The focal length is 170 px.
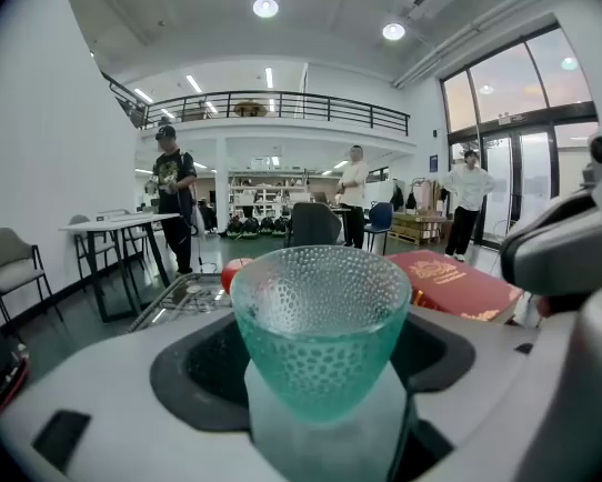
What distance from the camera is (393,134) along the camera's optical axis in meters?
3.682

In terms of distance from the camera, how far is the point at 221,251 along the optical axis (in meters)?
2.659

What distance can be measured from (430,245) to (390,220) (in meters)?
1.446

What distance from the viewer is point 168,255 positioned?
93.56 inches

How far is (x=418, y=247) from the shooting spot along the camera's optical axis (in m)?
2.860

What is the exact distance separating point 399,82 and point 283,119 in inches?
155.92

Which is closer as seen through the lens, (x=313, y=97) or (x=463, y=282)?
(x=463, y=282)

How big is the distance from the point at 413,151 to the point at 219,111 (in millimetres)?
5544

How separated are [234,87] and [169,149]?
610.9 cm

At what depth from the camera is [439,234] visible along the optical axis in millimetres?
3072

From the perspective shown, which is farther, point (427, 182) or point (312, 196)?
point (427, 182)

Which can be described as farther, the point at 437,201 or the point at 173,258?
the point at 437,201

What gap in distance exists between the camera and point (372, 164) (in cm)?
610.4

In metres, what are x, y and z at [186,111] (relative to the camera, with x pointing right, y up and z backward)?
(-3.157, 3.370, -3.285)

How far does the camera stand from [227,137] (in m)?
3.319

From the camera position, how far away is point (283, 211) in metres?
4.249

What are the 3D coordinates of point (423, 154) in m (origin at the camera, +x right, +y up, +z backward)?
(3.381, 2.355, -3.591)

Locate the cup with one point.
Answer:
[319, 325]
